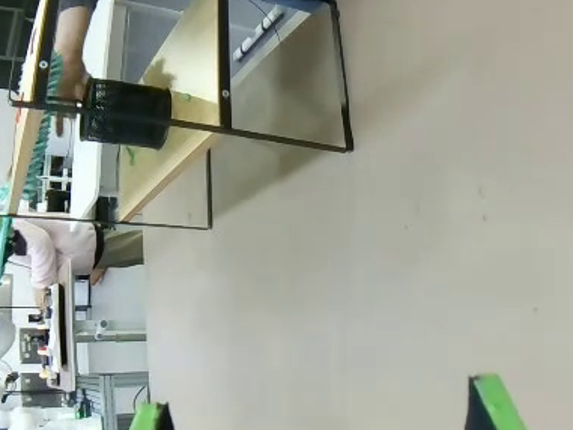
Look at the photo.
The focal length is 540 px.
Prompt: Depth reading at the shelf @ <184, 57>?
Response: ~62.7 centimetres

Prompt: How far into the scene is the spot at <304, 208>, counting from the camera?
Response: ~68.2 centimetres

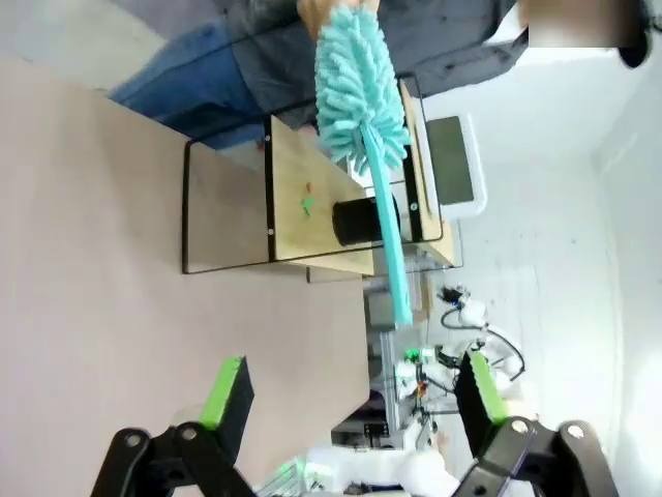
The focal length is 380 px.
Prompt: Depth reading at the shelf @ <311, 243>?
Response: ~54.3 centimetres

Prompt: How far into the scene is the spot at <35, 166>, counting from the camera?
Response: ~30.6 centimetres

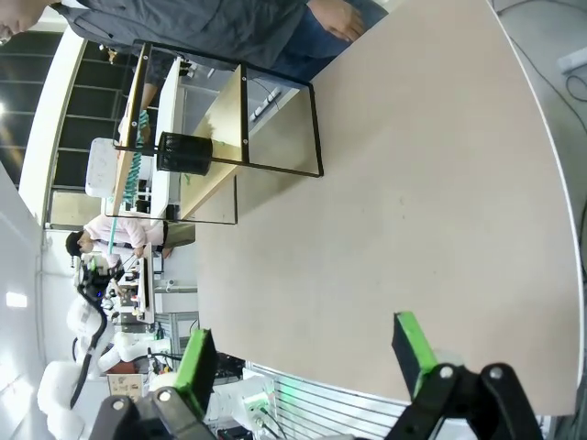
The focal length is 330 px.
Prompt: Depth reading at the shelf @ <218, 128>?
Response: ~61.8 centimetres

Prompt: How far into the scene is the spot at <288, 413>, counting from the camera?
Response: ~91.4 centimetres

